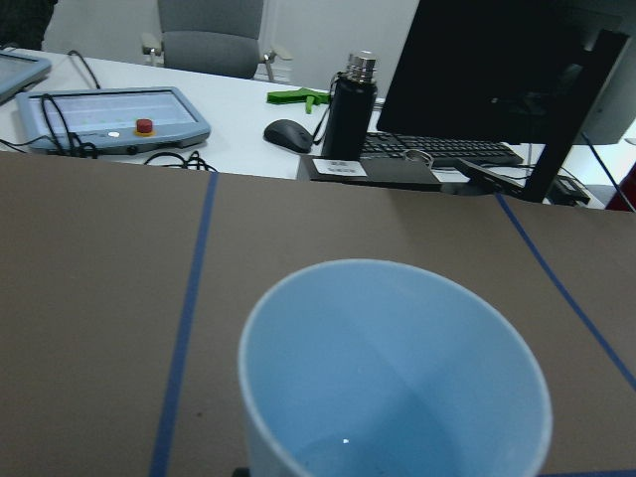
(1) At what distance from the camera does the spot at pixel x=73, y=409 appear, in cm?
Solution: The spot at pixel x=73, y=409 sits about 30.2 centimetres away.
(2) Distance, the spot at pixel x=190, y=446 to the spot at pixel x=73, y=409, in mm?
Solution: Around 82 millimetres.
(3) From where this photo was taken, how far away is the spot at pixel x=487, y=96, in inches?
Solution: Estimated at 27.9 inches.
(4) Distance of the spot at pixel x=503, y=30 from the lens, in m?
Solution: Roughly 0.645 metres.
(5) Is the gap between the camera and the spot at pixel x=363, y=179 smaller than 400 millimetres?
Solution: Nope
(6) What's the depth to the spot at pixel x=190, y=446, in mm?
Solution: That's 296 millimetres.
